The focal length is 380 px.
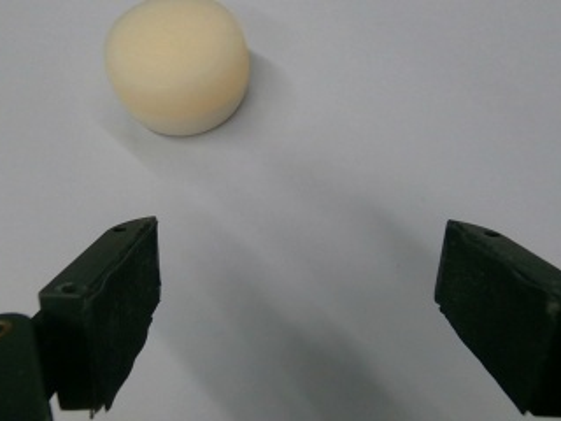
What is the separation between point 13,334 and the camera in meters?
0.059

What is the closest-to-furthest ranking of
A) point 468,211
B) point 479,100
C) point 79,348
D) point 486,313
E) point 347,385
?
1. point 79,348
2. point 486,313
3. point 347,385
4. point 468,211
5. point 479,100

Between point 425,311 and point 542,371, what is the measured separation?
0.076m

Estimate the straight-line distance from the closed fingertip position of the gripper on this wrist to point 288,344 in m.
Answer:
0.052

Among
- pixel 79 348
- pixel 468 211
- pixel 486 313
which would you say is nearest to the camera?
pixel 79 348

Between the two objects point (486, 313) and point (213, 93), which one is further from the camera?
point (213, 93)

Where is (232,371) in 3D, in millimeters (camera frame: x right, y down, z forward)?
(-18, 59, 139)

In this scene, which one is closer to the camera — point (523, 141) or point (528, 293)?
point (528, 293)

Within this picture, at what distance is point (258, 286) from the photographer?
151 mm

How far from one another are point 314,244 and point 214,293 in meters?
0.045

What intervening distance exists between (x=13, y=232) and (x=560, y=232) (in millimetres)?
229

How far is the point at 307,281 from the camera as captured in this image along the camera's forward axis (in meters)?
0.151

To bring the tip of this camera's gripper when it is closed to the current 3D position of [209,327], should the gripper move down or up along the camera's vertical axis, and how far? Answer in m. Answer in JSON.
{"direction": "down", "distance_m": 0.038}

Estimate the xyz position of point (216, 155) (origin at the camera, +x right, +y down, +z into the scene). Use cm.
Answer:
(-3.0, -2.5, 17.5)

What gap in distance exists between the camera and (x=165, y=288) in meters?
0.154

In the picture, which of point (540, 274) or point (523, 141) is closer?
point (540, 274)

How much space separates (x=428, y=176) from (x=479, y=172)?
0.070 feet

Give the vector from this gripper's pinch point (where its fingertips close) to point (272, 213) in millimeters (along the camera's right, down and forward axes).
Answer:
(-6, -5, 51)

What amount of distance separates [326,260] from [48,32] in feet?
0.682

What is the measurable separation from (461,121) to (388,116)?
0.033 m

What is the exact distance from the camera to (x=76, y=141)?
18.2cm

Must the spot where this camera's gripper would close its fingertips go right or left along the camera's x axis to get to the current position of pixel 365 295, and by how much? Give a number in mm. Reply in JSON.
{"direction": "right", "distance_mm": 29}

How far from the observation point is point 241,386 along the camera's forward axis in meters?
0.136

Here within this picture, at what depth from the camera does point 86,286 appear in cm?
6.5

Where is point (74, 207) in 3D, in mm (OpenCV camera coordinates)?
(-93, -1, 168)

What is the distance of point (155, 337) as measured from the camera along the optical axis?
0.476ft

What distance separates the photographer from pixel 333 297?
0.484 feet
